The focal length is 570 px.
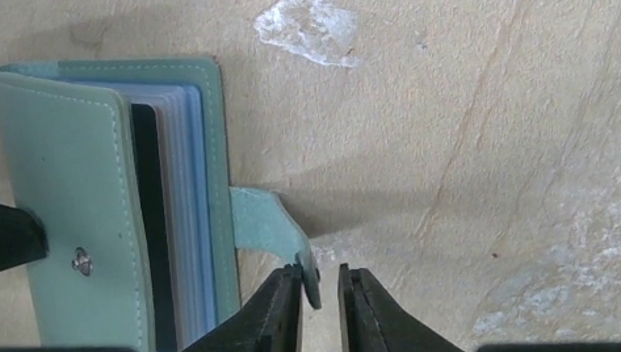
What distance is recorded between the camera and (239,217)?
19.0 cm

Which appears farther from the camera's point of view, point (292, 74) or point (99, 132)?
point (292, 74)

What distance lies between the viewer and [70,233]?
0.173m

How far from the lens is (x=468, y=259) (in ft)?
0.572

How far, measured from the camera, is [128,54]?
7.33 inches

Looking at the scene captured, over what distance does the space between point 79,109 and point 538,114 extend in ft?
0.413

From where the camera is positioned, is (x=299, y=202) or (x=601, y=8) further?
(x=299, y=202)

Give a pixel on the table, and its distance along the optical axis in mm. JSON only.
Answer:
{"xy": [577, 99], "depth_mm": 152}

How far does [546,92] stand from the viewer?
0.505 feet

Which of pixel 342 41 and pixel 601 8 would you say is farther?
pixel 342 41

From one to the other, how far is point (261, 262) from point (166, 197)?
41 mm

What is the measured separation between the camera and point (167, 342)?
0.180 meters

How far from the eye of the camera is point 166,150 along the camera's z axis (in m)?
0.169

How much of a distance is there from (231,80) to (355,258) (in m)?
0.069

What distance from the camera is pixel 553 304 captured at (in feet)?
0.560

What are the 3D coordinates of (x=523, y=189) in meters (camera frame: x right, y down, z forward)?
(0.062, 0.004, 0.164)

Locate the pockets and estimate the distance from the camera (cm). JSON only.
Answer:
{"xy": [189, 204], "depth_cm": 17.8}

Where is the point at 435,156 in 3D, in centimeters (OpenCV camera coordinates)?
(3.7, -0.6, 16.8)
